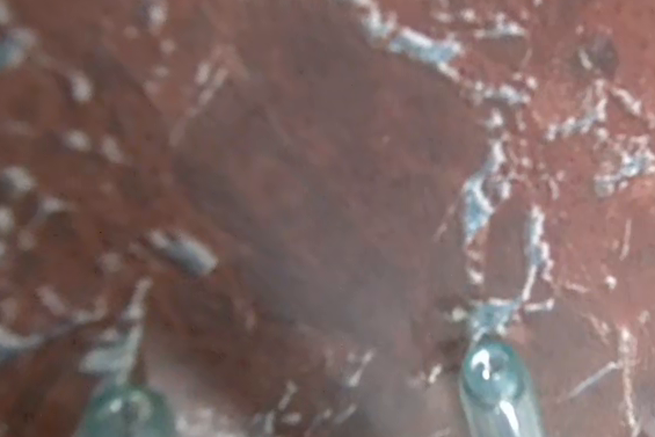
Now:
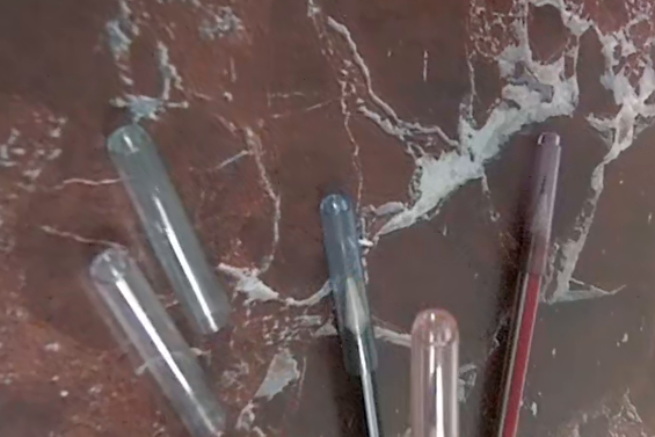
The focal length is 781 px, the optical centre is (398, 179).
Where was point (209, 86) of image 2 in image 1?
[588, 270]
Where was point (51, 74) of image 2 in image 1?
[364, 281]
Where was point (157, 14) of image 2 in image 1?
[541, 159]
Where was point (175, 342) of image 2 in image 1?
out of view
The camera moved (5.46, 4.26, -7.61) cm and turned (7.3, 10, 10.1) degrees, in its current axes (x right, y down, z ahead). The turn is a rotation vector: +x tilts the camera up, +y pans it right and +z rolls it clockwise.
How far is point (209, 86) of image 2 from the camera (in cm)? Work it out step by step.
Match in image 1: (588, 270)
Lens distortion: small
Without the rotation = (588, 270) rotated by (-7.3, -10, -10.1) degrees = (473, 346)
Disparity in x = 473 - 209 = 264 px
Pixels from centre = 473 - 398 = 75 px
Depth = (focal length × move right - pixels from centre × move ahead) / disparity = (781 × 5.46 - 75 × (-7.61)) / 264 = (4264.26 - (-570.75)) / 264 = 4835.01 / 264 = 18.3 cm
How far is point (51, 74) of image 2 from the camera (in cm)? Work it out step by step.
Match in image 1: (364, 281)
Lens distortion: small, but non-square pixels can throw off triangulation
Estimated depth ≈ 15.7 cm
